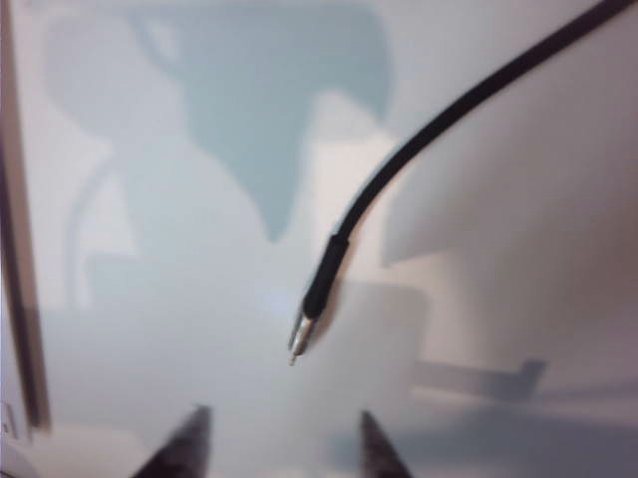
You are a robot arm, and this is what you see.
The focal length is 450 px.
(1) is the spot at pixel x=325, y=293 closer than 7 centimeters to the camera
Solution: No.
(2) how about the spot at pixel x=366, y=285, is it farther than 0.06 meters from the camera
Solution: Yes.
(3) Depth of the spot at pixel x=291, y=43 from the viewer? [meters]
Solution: 0.102 meters.
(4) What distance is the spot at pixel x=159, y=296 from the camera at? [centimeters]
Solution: 15.7 centimeters.
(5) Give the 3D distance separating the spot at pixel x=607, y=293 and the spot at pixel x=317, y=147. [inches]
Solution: 3.4 inches.
